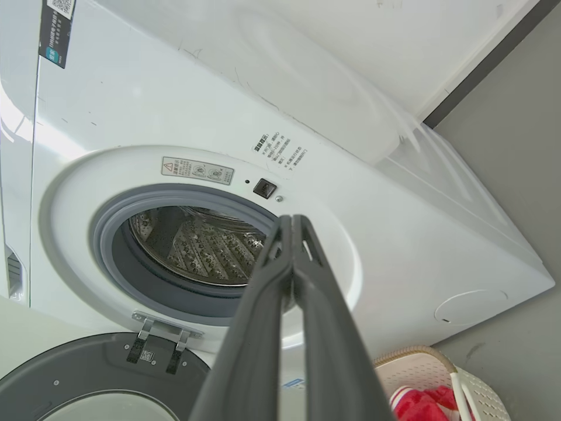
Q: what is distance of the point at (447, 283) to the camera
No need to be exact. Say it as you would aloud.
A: Seventeen inches.
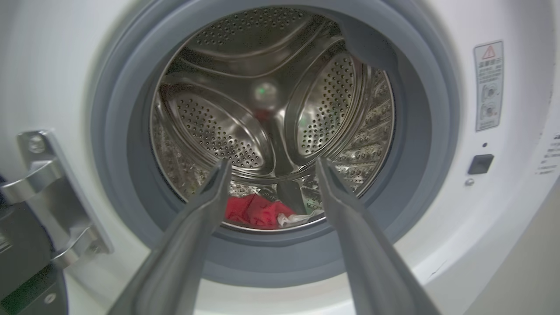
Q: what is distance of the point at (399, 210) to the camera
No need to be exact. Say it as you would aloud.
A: Ten inches.
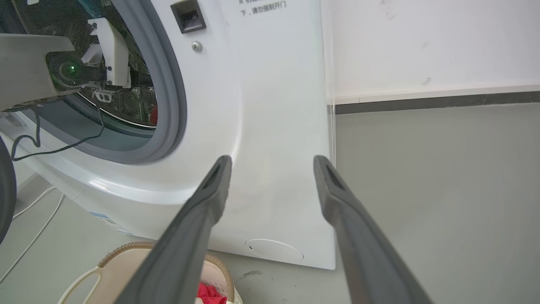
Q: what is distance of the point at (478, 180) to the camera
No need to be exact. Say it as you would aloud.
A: Nineteen inches.
